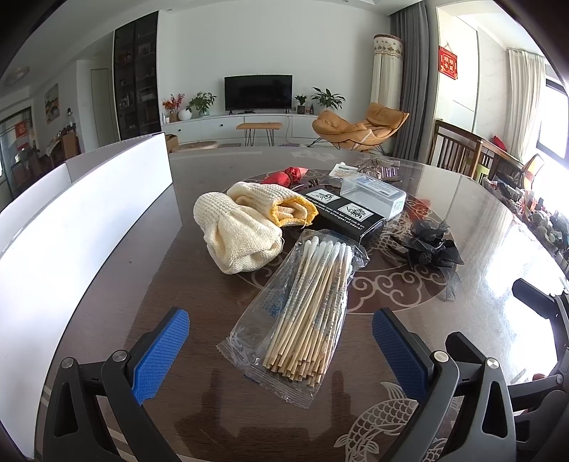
the point at (330, 247) depth (from camera):
18 centimetres
the point at (219, 139) to the point at (95, 221) straight line:
288 centimetres
measured distance the point at (192, 189) to the point at (135, 135):
340 centimetres
measured depth of the point at (192, 189):
35 centimetres
the point at (347, 81) depth from viewpoint:
224 centimetres
